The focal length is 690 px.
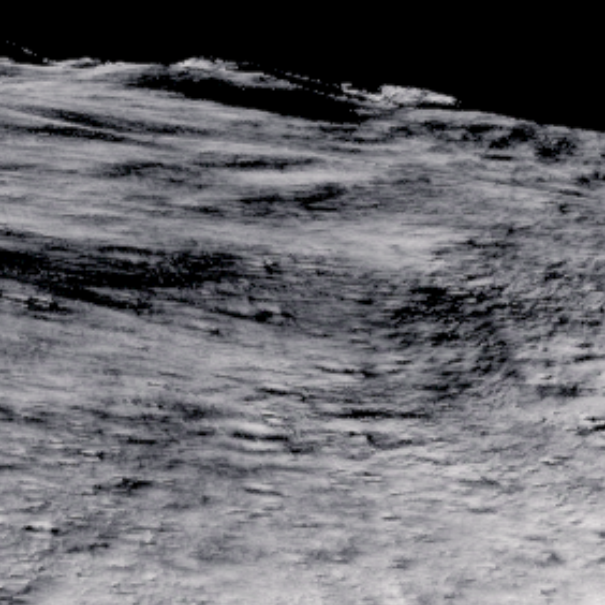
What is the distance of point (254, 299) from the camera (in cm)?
3372

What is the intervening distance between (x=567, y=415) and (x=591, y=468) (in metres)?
5.51

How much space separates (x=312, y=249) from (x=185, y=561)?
125 ft

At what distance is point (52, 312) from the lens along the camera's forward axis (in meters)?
24.0

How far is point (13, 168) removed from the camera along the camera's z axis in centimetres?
5671

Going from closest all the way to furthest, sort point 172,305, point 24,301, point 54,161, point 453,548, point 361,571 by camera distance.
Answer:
point 361,571
point 453,548
point 24,301
point 172,305
point 54,161

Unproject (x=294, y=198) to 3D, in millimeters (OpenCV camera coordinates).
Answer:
(-543, -9898, 67551)

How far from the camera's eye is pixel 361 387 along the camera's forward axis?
25.4 m

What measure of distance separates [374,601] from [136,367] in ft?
41.3

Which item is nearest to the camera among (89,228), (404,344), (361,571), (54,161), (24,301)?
(361,571)

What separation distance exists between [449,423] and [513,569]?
34.2 ft

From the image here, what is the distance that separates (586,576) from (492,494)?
4457 mm

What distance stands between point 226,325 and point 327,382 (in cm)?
619

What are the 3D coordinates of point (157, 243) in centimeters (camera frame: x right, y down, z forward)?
(-817, -325, 4017)

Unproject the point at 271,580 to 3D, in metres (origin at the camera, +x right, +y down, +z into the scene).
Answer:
(-0.46, 4.29, 10.33)

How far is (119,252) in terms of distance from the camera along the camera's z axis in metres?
36.1

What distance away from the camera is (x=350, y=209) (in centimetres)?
6652

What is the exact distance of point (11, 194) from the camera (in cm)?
4530

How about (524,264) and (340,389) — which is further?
(524,264)

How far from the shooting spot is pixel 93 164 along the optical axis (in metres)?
65.8

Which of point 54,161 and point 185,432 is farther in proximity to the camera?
point 54,161

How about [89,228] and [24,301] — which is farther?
[89,228]

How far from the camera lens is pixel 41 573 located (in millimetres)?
8871
